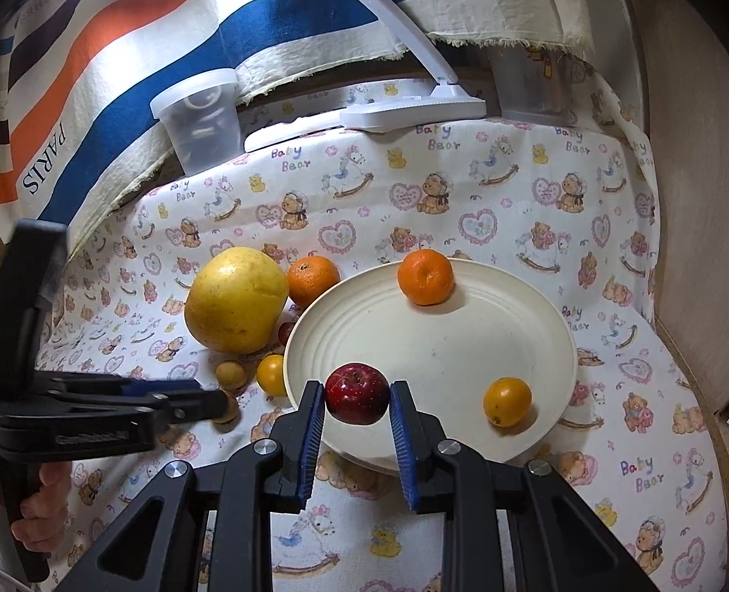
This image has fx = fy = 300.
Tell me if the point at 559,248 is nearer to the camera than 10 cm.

no

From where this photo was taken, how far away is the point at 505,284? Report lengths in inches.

about 9.0 in

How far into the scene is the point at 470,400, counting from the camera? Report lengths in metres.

about 0.168 m

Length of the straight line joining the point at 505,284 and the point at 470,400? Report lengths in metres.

about 0.109 m

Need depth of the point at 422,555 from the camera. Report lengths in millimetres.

about 101 mm

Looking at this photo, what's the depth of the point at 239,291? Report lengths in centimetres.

about 19.5 cm

